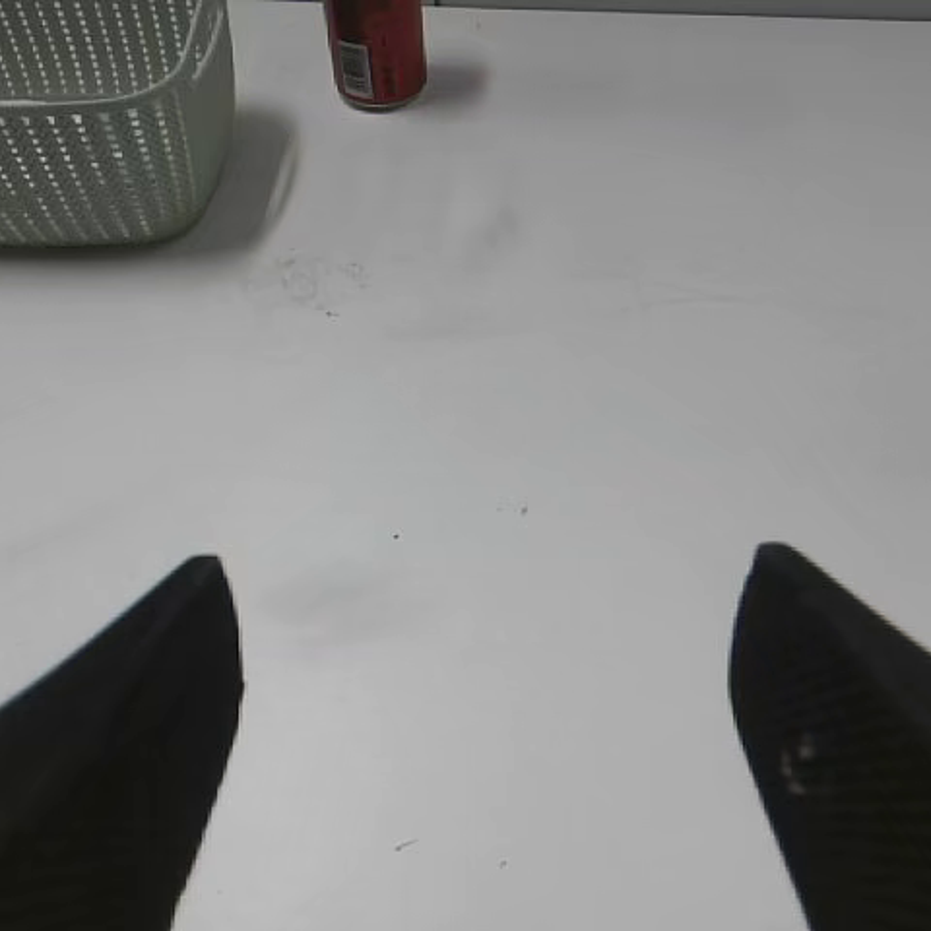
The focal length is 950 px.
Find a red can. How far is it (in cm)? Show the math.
Position in the image: (373, 33)
Edges: (332, 56), (423, 49)
Size in the image = sqrt((423 - 332)^2 + (56 - 49)^2) = 91 px
True size ≈ 5.2 cm
Depth = focal length * true size / size in the image = 950 * 5.2 / 91 = 54.3 cm
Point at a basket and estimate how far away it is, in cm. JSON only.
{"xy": [41, 121], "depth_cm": 40.6}
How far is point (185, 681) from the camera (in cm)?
10.0
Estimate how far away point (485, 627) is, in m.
0.350
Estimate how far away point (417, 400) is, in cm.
42.3
